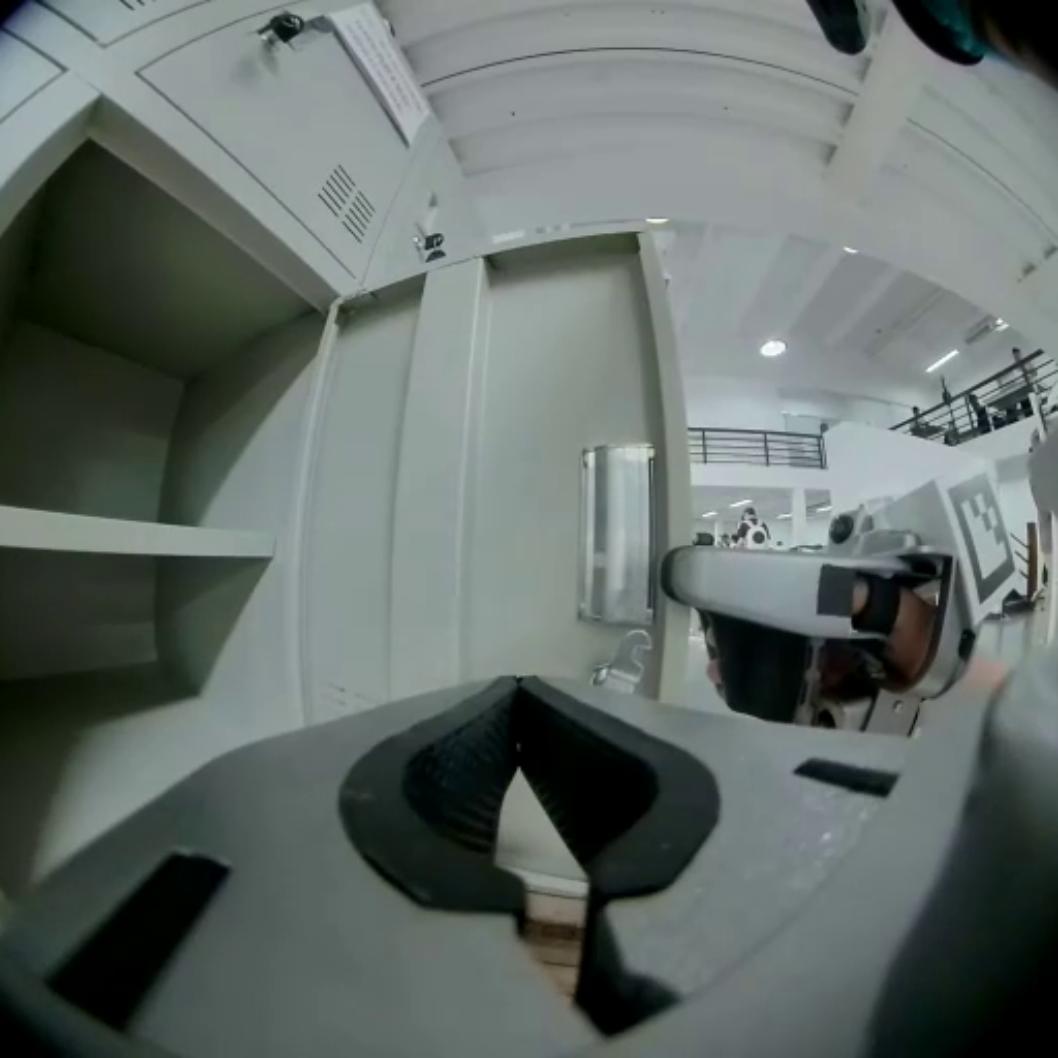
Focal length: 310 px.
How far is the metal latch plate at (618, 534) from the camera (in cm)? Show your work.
True span ~ 8.7 cm
Edge pixels: (615, 622), (617, 445)
Apparent span = sqrt((617 - 615)**2 + (622 - 445)**2) = 177 px
Distance from the camera = focal length * true span / apparent span = 310 * 8.7 / 177 = 15.2 cm
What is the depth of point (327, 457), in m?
0.220
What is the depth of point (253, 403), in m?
0.265
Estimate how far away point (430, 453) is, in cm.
18.2
